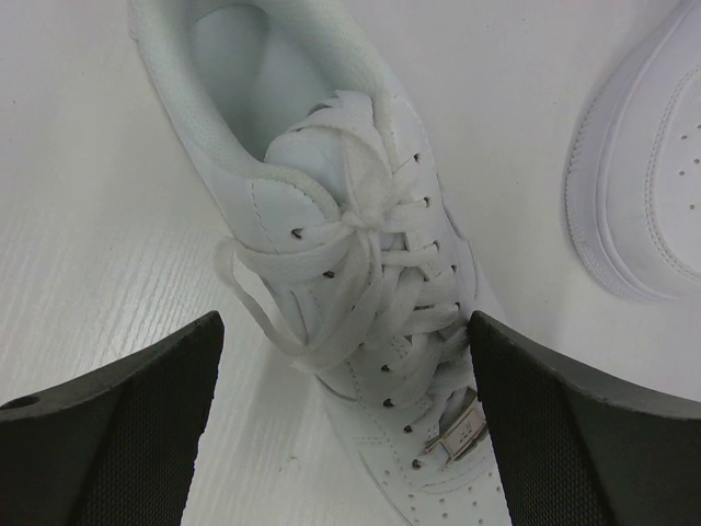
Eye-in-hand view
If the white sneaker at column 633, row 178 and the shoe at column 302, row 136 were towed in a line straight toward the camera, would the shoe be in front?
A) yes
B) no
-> A
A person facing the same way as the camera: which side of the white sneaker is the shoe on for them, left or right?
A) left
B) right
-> A
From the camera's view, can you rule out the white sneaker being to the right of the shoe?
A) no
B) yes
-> A
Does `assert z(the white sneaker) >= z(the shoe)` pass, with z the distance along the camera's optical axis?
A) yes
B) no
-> A
